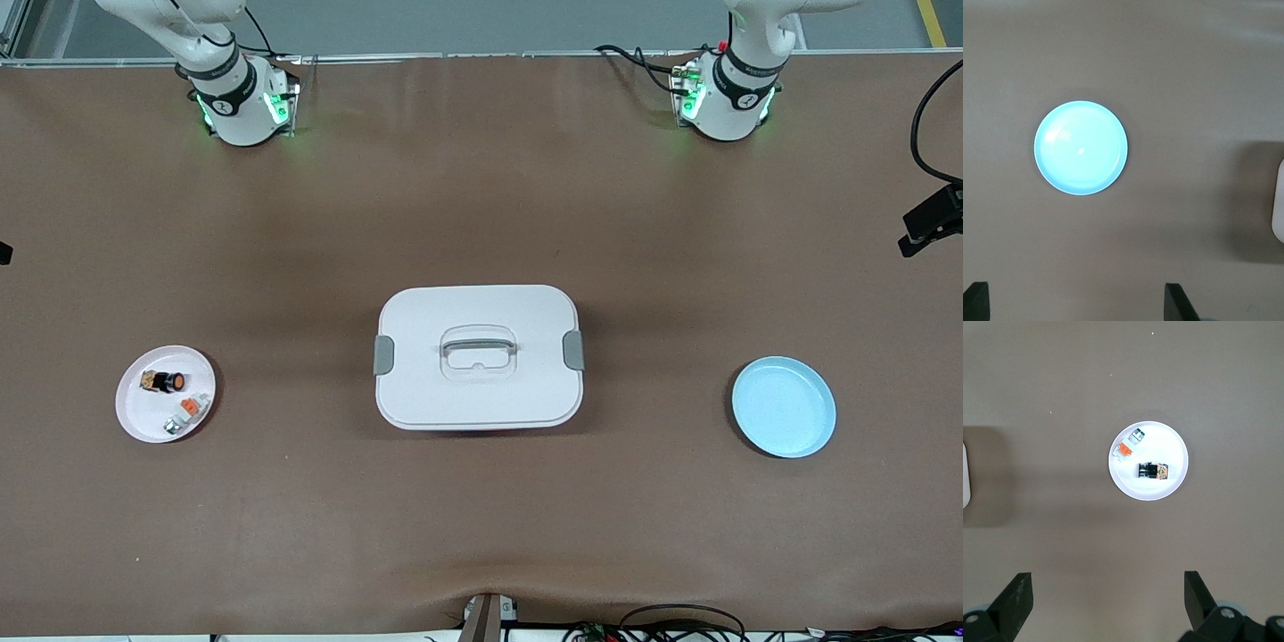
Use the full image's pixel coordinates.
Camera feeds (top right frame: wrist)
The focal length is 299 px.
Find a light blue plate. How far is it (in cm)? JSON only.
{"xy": [1081, 148], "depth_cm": 60.3}
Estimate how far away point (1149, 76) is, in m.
0.593
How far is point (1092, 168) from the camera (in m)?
0.608
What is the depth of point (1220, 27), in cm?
58.2
